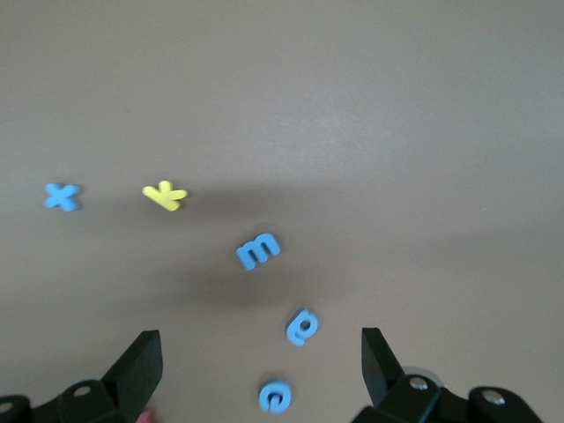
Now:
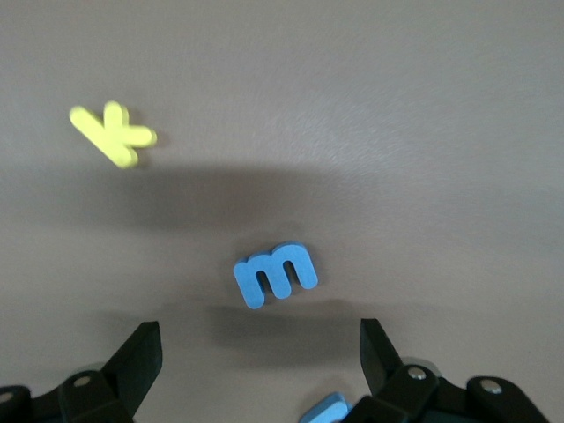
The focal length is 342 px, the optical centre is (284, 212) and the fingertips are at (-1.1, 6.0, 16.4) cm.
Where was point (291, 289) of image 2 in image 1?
[267, 256]
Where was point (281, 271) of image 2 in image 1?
[260, 248]
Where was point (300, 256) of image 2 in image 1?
[269, 239]
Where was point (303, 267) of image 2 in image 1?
[271, 244]
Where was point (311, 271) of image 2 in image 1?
[276, 246]
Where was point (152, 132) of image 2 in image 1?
[184, 191]
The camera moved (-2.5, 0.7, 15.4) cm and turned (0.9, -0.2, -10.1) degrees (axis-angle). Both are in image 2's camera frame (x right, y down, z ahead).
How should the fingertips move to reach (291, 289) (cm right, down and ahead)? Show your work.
In image 1: (267, 256)
Lens distortion: small
Without the rotation = (267, 256) rotated by (-0.9, 0.2, 10.1) degrees = (260, 258)
Parallax in x = 260 - 291 = -31 px
Pixels from centre = 260 - 284 = -24 px
Depth = (focal length · move right - pixels from centre · move ahead) / parallax = (342 · (-2.5) - (-24) · 15.4) / (-31) = (-855 - (-369.6)) / (-31) = -485.4 / (-31) = 15.7 cm
Right of the camera = (x - centre x) · depth / focal length = (291 - 284) · 15.7 / 342 = 0.3 cm
Down from the camera = (y - centre y) · depth / focal length = (289 - 212) · 15.7 / 342 = 3.5 cm
Offset = (right, down, depth) - fingertips = (0.3, 3.5, 15.7) - (-1.1, 6.0, 16.4) = (1.4, -2.5, -0.7) cm
Between the fingers? no
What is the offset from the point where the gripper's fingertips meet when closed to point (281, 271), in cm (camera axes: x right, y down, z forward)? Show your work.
In image 1: (260, 248)
Lens distortion: small
Without the rotation = (260, 248) rotated by (-0.9, 0.2, 10.1) degrees = (255, 249)
Parallax in x = 255 - 281 = -26 px
Pixels from centre = 255 - 284 = -29 px
Depth = (focal length · move right - pixels from centre · move ahead) / parallax = (342 · (-2.5) - (-29) · 15.4) / (-26) = (-855 - (-446.6)) / (-26) = -408.4 / (-26) = 15.7 cm
Right of the camera = (x - centre x) · depth / focal length = (281 - 284) · 15.7 / 342 = -0.1 cm
Down from the camera = (y - centre y) · depth / focal length = (271 - 212) · 15.7 / 342 = 2.7 cm
Offset = (right, down, depth) - fingertips = (-0.1, 2.7, 15.7) - (-1.1, 6.0, 16.4) = (1.0, -3.3, -0.7) cm
Between the fingers? no
